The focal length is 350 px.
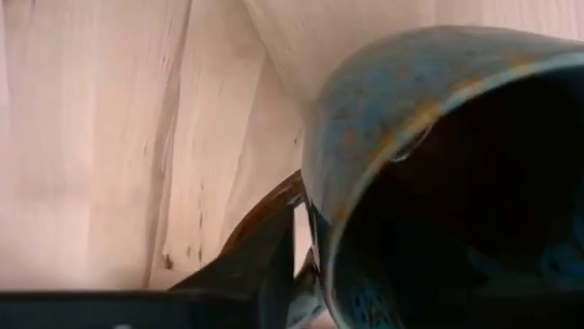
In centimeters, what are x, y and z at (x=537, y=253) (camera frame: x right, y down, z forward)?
(8.2, 3.0, 11.2)

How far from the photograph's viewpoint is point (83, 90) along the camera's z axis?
211 mm

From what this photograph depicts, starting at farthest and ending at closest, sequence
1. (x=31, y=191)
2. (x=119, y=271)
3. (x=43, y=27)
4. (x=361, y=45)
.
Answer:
(x=119, y=271) > (x=31, y=191) > (x=43, y=27) > (x=361, y=45)

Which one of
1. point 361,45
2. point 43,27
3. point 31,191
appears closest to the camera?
point 361,45

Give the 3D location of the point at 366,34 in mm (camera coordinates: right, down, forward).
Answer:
(38, -65, 172)

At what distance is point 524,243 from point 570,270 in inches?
0.61

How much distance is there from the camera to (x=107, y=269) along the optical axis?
275mm

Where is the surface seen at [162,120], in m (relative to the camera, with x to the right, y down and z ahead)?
(-0.082, -0.028, 0.224)

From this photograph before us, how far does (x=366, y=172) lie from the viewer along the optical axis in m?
0.072

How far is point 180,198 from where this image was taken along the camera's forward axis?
251mm

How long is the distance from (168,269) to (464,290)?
26.2cm

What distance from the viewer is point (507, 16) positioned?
0.173 m

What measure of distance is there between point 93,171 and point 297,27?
16.7cm

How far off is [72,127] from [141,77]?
0.055 metres

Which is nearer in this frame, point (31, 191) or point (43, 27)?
point (43, 27)

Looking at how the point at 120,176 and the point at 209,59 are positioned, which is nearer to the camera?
the point at 209,59

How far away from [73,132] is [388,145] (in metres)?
0.219

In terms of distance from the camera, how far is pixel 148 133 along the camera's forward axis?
0.227 metres

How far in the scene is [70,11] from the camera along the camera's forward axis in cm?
19.1

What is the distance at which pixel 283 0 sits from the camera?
0.162 metres

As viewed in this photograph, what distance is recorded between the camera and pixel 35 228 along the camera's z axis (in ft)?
0.826

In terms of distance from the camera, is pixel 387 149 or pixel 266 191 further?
pixel 266 191
